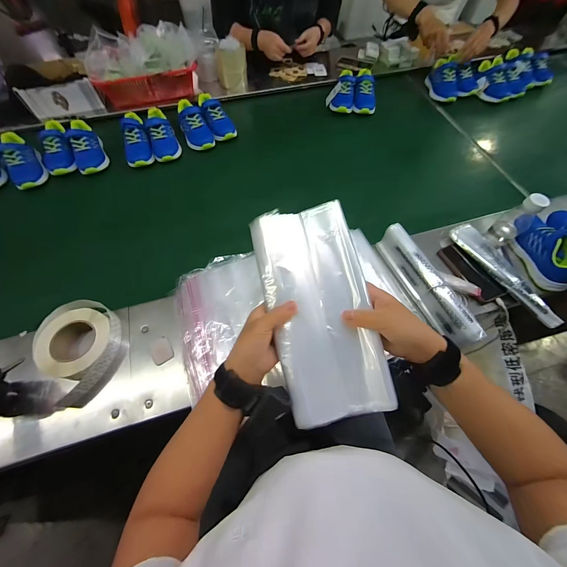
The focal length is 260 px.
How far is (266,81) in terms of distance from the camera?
1.074m

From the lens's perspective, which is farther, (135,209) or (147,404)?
(135,209)

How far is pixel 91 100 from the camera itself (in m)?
0.910

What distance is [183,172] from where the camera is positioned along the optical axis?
82.0 centimetres

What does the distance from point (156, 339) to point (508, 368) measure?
0.814m

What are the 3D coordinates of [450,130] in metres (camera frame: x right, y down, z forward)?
(0.606, -0.557, 0.954)

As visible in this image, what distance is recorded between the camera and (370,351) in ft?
1.099

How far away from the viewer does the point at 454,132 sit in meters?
0.942

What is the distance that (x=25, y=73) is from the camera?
0.905 m

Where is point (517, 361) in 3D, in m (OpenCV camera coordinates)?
(0.556, 0.186, 0.622)

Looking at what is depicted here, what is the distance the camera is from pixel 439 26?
0.901 meters

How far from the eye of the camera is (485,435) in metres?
0.308

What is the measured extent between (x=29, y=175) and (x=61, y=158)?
3.85 inches

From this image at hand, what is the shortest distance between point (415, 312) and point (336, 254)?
32.8 cm

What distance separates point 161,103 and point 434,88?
1057mm

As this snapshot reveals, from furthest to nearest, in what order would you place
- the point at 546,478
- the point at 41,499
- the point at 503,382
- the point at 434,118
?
the point at 434,118, the point at 41,499, the point at 503,382, the point at 546,478

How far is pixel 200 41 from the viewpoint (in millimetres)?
918

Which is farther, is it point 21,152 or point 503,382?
point 21,152

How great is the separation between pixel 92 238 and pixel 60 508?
78.6cm

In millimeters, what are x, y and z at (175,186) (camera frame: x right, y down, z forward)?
(-322, -291, 783)

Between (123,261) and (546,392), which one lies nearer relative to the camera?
(123,261)

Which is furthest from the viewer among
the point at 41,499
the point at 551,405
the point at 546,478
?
the point at 551,405

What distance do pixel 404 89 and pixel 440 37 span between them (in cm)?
16.7
